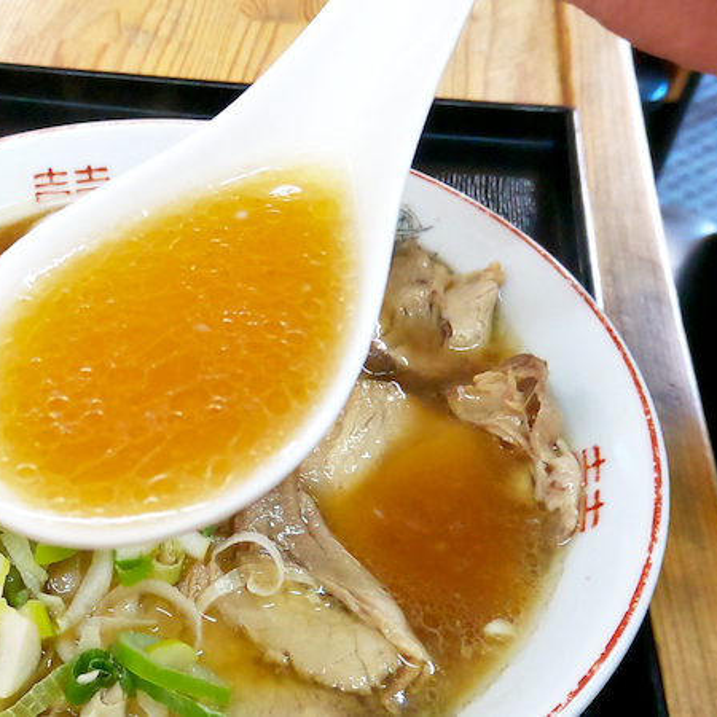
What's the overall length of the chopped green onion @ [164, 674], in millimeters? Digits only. 26
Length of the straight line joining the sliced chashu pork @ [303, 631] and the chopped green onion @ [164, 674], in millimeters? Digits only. 34
